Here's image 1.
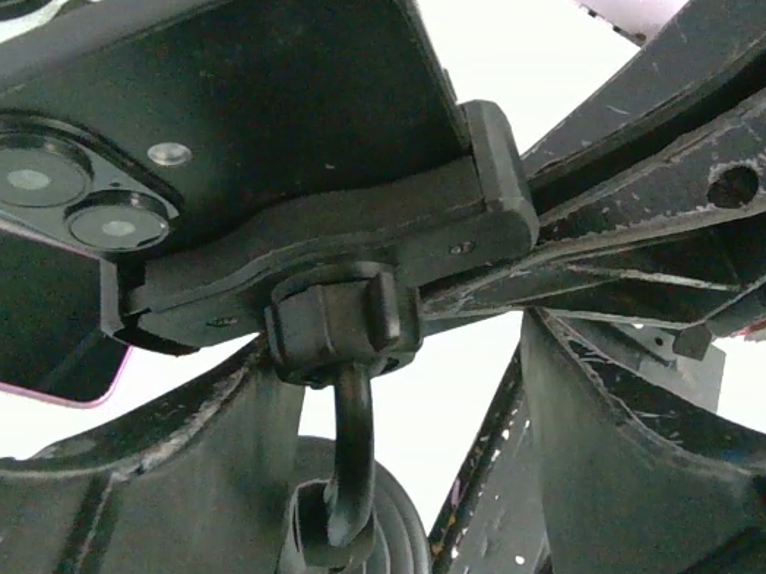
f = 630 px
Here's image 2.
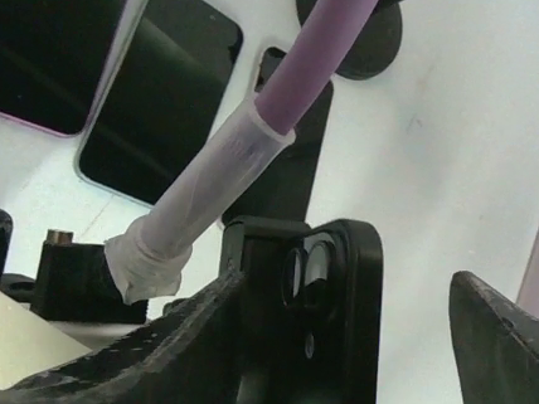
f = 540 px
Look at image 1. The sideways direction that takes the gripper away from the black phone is right.
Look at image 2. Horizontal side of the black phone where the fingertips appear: right
